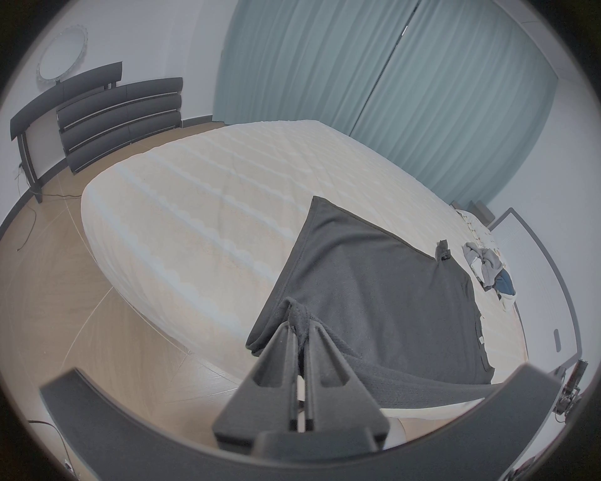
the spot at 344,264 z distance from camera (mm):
254
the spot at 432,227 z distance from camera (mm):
535
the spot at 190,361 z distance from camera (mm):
381
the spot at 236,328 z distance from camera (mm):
156
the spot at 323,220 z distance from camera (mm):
299
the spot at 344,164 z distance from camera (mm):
568
